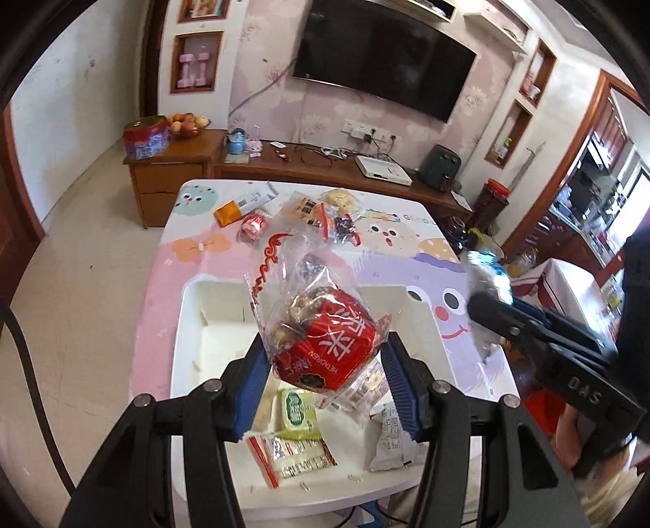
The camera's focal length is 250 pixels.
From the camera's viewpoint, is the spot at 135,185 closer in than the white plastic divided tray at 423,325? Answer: No.
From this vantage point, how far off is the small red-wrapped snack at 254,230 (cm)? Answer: Depth: 43 cm.
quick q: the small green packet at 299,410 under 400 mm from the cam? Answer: Yes.
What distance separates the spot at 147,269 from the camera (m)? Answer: Looks like 1.07 m.
